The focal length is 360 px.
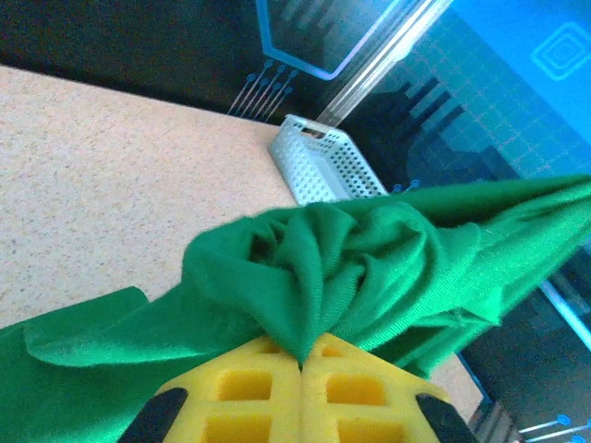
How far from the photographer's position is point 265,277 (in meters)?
0.09

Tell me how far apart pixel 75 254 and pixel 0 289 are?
70 mm

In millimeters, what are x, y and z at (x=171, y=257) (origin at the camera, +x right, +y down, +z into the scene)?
(-152, 45, 441)

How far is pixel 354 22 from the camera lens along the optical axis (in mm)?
711

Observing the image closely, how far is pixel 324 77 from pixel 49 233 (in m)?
0.64

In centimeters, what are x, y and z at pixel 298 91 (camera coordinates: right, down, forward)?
(0.7, -29.0, 80.6)

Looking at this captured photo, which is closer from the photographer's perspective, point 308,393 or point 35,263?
point 308,393

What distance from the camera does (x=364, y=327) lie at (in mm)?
95

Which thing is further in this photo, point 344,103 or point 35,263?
point 344,103

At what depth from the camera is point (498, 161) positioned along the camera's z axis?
69.1 cm

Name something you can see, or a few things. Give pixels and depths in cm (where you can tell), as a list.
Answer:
- bunched cloth (351,268): 9.0 cm
- basket (323,166)

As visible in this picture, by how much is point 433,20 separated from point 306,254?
847 mm

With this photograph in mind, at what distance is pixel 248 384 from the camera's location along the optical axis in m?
0.07

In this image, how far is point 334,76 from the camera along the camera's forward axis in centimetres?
81.8

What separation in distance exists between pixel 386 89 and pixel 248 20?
1.239 feet

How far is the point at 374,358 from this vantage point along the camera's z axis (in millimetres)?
75

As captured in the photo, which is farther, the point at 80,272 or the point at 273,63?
the point at 273,63

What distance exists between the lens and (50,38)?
47.0cm
